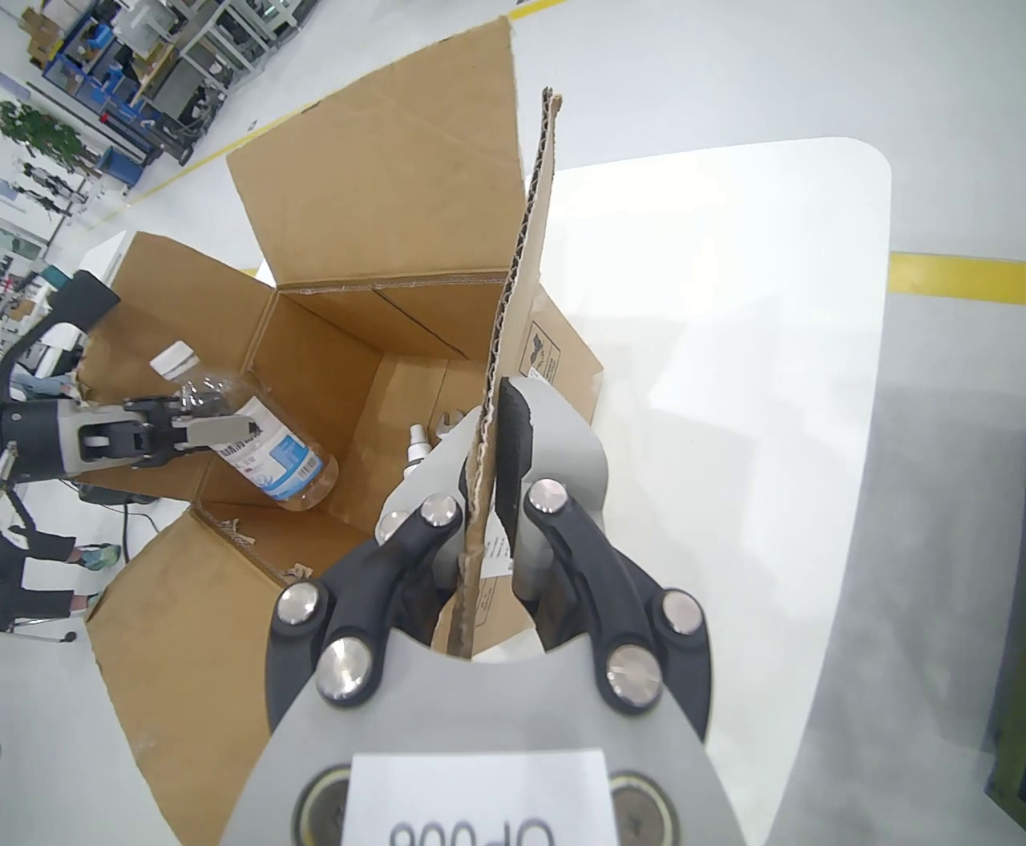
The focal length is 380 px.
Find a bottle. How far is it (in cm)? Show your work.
Location: (279, 459)
Endpoints: (161, 353), (323, 497)
Apparent size = sqrt((323 - 161)^2 + (497 - 353)^2) = 217 px
True size ≈ 18.2 cm
Distance = focal length * true size / apparent size = 380 * 18.2 / 217 = 31.9 cm
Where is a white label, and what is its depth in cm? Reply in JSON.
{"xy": [532, 797], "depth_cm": 4.4}
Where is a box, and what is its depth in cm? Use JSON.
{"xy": [357, 245], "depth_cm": 26.8}
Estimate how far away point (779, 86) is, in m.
1.129
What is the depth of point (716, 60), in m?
1.271
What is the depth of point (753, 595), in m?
0.256
